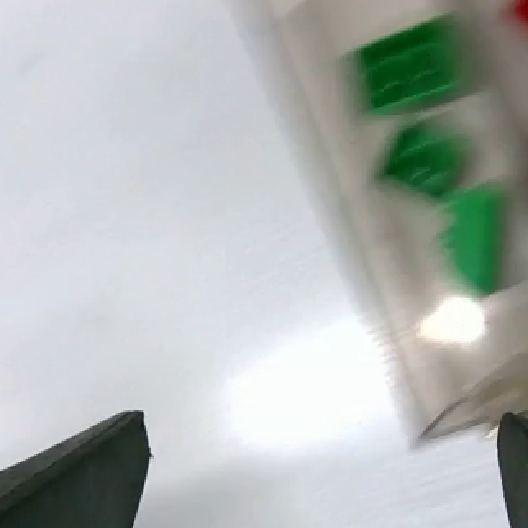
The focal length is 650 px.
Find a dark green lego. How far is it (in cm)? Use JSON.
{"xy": [409, 71], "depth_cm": 29.5}
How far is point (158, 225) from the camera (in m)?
0.39
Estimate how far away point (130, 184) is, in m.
0.39
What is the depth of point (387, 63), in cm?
29.8
